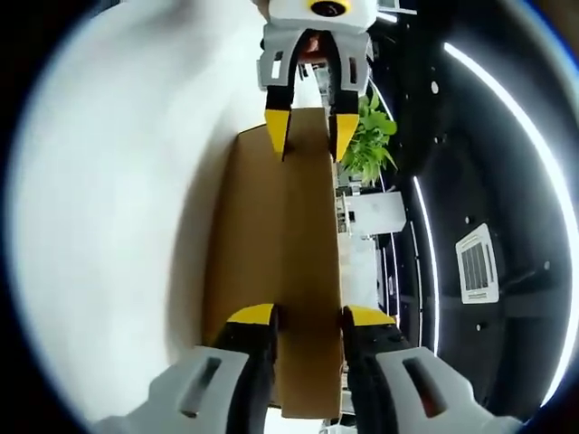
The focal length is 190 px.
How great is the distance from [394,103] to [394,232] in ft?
11.866

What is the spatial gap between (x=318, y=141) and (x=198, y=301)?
187 mm

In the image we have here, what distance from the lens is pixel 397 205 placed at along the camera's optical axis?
513.0 centimetres

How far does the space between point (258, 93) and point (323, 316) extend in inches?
14.28

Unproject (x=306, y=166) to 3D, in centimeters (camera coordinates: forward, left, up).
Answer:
(16.2, -0.3, 4.7)

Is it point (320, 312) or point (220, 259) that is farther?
point (220, 259)

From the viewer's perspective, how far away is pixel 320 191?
0.145 metres

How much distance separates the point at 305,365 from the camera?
3.80 inches

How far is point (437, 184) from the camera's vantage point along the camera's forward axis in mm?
2945

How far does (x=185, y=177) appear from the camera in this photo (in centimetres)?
14.3

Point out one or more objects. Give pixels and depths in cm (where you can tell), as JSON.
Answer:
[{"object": "green plant", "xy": [374, 136], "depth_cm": 59.5}, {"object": "white table", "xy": [117, 208]}, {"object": "box", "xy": [280, 254], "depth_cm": 13.4}]

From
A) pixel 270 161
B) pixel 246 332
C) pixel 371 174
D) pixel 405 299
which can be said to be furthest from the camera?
pixel 405 299

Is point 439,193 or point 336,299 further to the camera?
point 439,193

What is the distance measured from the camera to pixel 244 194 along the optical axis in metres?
0.171

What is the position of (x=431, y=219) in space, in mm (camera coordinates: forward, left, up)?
(3298, -2663, 25)

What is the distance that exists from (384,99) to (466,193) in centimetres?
347.8

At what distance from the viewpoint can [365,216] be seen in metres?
5.294

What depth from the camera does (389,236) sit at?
5.257 m
